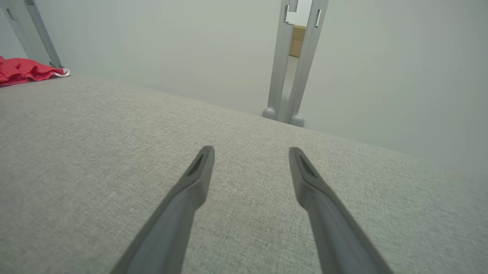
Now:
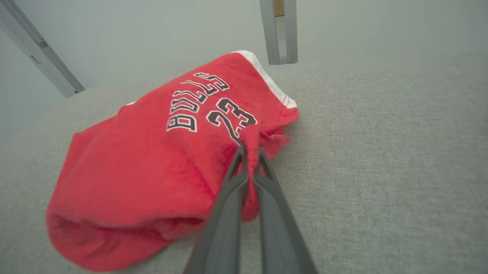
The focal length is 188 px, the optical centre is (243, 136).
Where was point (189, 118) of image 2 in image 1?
out of view
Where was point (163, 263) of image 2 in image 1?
out of view
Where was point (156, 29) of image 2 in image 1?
[157, 29]
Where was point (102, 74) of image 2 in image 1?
[84, 54]
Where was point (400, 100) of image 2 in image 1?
[439, 264]
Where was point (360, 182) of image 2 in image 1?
out of view
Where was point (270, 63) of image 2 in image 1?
[268, 105]
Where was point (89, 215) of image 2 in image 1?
out of view
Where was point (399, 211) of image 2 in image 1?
out of view
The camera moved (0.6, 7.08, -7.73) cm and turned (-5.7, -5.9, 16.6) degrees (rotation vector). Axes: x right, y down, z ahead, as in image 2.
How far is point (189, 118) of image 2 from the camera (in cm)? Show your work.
Same point in image 1: out of view, so can't triangulate
Estimated depth ≈ 11.5 cm
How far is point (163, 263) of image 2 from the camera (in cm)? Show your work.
Same point in image 1: out of view, so can't triangulate
Estimated depth ≈ 13.0 cm
